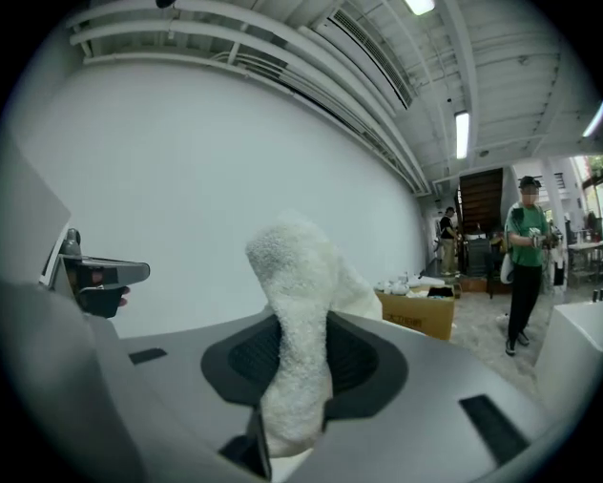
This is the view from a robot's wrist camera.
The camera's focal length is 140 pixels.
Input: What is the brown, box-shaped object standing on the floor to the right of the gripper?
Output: A cardboard box
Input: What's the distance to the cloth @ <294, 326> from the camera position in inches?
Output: ~3.5 in
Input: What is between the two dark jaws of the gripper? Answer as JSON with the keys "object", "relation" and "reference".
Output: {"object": "white fluffy cloth", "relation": "between", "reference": "gripper jaws"}
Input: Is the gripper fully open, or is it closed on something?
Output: Closed on something
